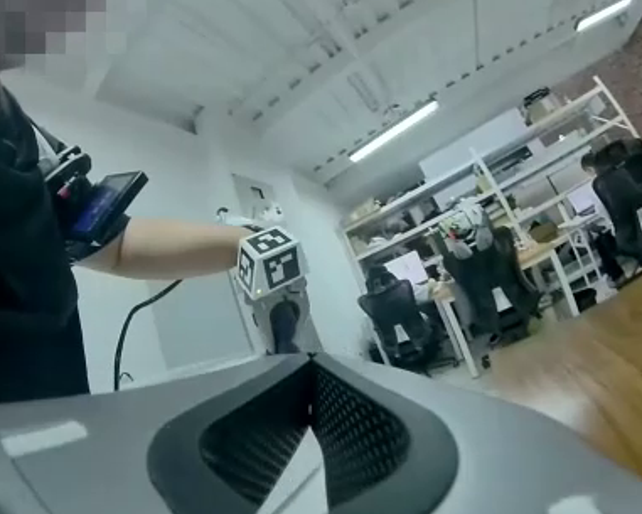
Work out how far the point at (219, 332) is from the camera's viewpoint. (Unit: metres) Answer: 0.886 m
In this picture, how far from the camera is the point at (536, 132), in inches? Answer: 87.7 in
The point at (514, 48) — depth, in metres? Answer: 2.074 m
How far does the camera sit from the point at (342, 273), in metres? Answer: 3.046 m
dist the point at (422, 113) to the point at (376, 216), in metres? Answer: 1.293 m
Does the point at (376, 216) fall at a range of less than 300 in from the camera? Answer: Yes
